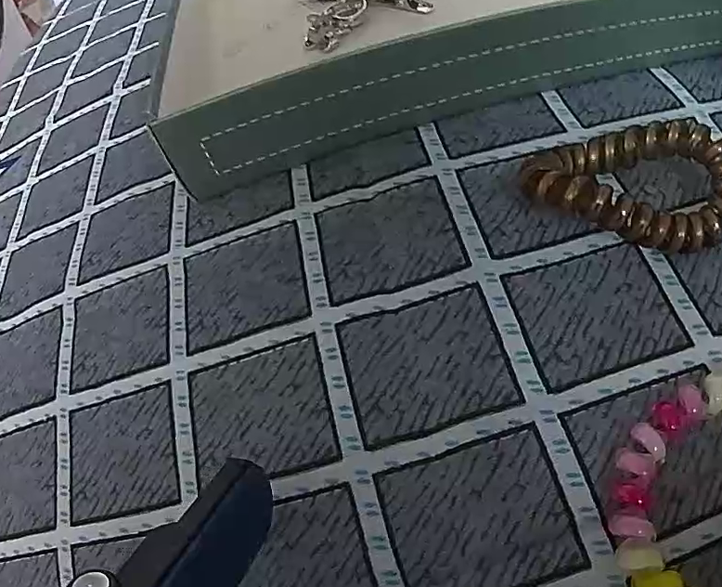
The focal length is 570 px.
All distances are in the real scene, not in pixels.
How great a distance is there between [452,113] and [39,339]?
15.6 cm

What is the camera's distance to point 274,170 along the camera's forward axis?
0.18 metres

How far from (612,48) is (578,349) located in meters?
0.11

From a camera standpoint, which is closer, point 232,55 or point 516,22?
point 516,22

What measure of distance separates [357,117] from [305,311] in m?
0.06

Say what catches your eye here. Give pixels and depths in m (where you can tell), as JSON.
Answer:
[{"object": "pink-and-yellow coil bracelet", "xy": [689, 409]}, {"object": "green tray", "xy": [503, 56], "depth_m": 0.160}, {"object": "bronze coil hair tie", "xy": [638, 186]}]

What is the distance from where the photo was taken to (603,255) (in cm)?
13.6

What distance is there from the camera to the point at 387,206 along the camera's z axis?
16.2cm

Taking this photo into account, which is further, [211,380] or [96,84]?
[96,84]

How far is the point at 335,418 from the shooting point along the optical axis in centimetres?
13.1

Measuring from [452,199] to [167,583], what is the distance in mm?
121

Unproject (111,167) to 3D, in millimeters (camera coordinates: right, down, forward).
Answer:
(-103, -49, 213)

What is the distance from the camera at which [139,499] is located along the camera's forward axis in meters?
0.13

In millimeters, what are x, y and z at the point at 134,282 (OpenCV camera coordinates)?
(-73, -3, 173)

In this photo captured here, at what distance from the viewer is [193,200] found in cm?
18.6

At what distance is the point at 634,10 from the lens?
15.1cm

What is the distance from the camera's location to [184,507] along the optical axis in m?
0.13

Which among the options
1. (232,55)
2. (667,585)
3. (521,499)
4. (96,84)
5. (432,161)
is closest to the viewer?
(667,585)
